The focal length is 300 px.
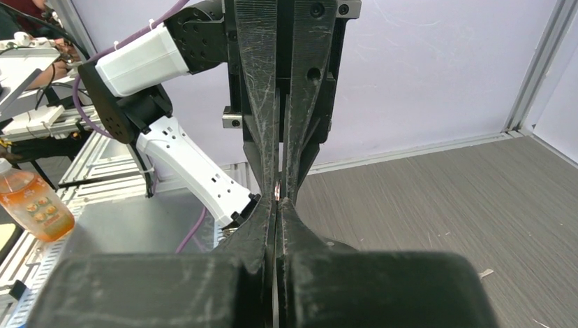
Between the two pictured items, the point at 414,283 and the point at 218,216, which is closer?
the point at 414,283

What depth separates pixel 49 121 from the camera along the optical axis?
105.5 cm

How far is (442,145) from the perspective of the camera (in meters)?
0.815

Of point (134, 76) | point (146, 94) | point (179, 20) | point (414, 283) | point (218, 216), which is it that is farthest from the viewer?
point (218, 216)

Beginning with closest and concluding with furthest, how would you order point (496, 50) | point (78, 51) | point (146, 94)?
1. point (146, 94)
2. point (78, 51)
3. point (496, 50)

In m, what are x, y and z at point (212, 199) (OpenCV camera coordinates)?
(-0.119, 0.056, 0.467)

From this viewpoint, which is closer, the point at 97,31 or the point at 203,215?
the point at 97,31

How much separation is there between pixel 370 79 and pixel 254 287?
747 mm

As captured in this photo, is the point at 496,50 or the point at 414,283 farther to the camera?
the point at 496,50

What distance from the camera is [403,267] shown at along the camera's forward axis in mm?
34

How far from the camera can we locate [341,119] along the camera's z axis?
78.9 centimetres

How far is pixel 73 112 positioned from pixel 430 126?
123.5cm

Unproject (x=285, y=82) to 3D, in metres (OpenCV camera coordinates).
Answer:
(-0.002, -0.045, 0.168)

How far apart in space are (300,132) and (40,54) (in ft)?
1.660

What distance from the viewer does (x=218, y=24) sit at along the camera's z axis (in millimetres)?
261

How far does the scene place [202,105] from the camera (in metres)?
0.704

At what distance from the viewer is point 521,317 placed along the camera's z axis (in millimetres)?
461

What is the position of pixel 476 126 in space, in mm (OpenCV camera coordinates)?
(537, -108, 871)

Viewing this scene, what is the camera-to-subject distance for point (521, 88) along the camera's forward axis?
0.809 metres

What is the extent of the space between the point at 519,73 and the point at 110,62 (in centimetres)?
92.1

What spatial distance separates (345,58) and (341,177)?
0.279m

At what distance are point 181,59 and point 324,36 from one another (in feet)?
0.696

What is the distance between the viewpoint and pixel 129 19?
54.5cm
